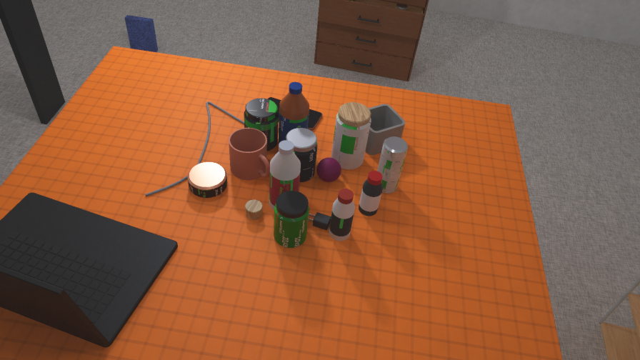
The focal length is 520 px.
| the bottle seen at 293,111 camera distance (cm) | 116.5 |
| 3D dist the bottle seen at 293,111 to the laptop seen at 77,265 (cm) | 54.3 |
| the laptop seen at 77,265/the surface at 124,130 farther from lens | surface at 124,130 |
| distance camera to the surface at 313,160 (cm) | 115.2 |
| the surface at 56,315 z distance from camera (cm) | 80.7 |
